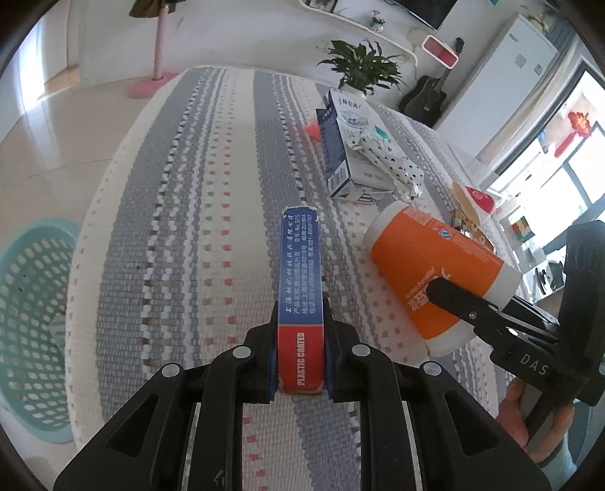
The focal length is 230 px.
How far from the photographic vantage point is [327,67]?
1.228 m

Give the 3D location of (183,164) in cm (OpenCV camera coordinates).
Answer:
(-10.2, -7.3, 17.2)

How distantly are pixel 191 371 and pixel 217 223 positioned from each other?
0.108m

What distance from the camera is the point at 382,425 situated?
0.148 feet

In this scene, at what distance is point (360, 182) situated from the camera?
18.8 cm

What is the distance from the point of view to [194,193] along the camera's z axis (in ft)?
0.529

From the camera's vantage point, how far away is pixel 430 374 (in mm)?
61

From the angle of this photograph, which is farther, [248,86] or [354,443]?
[248,86]

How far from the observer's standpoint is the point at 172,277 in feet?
0.409

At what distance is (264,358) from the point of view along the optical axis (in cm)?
7.8

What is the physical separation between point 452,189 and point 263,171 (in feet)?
1.068

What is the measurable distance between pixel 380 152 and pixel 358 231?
0.075m

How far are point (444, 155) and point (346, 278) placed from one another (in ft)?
1.455

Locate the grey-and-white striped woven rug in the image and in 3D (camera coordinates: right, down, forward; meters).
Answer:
(212, 196), at (-0.069, -0.040, 0.165)

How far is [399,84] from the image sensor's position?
138.2cm

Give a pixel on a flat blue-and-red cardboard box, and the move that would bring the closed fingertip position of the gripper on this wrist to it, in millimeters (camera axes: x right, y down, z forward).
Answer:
[301,295], offset (0, -16, -34)

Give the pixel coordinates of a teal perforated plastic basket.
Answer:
(30,302)

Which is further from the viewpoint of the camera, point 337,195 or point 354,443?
point 337,195

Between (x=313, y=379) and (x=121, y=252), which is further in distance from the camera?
(x=121, y=252)

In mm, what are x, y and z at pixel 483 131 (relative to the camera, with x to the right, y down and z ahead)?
(1484, -970, 1295)
